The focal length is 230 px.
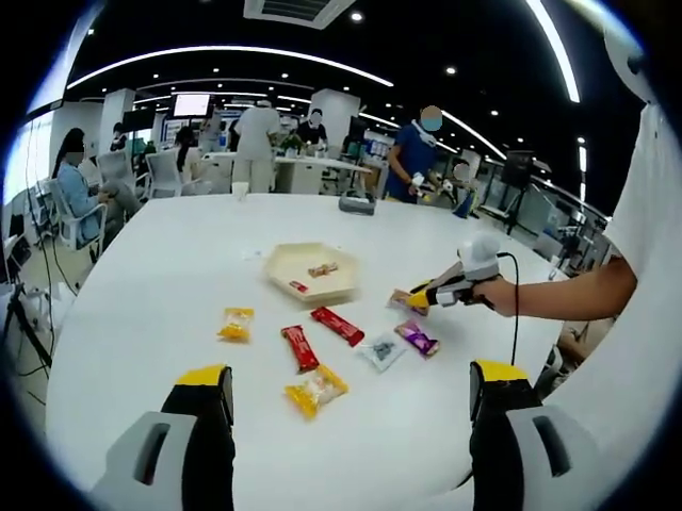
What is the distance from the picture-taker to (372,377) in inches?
11.77

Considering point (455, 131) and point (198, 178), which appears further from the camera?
point (455, 131)

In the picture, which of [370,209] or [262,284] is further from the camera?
[370,209]

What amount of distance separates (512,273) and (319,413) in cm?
95.9

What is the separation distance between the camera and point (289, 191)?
2805 millimetres

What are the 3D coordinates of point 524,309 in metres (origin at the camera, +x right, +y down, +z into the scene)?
(0.298, 0.080, 0.286)

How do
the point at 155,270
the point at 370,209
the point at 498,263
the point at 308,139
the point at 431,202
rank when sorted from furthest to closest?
the point at 308,139 → the point at 431,202 → the point at 370,209 → the point at 155,270 → the point at 498,263

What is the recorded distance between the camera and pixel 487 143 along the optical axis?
4.41 metres

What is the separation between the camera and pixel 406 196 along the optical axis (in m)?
1.58

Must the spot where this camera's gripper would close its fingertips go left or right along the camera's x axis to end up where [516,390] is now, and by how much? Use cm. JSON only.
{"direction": "right", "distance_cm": 7.2}

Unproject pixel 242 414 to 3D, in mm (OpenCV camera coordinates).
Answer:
(-126, 185, 205)

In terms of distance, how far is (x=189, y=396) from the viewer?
64mm

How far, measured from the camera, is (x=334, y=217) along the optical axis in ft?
2.90

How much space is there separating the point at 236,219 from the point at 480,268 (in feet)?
2.33

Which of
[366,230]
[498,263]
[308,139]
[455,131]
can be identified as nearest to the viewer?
[498,263]

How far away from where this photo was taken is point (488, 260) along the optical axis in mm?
320

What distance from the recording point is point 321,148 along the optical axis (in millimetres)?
3657

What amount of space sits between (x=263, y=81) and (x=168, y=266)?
6032mm

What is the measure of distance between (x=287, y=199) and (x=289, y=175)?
202.4 cm

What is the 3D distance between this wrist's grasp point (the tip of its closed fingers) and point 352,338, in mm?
238

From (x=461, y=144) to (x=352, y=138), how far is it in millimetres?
3407

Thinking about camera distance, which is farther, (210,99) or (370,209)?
(210,99)

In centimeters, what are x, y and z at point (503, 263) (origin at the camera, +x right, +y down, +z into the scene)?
(73.2, 0.9, 87.7)

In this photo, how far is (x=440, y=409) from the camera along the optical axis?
10.16 inches

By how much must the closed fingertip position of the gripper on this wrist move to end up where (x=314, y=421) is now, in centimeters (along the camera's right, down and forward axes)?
(-3.7, 14.3, 9.9)

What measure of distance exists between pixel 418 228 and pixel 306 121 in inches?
145.31

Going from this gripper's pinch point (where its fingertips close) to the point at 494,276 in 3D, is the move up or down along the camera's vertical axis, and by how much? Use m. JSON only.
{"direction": "up", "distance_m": 0.025}
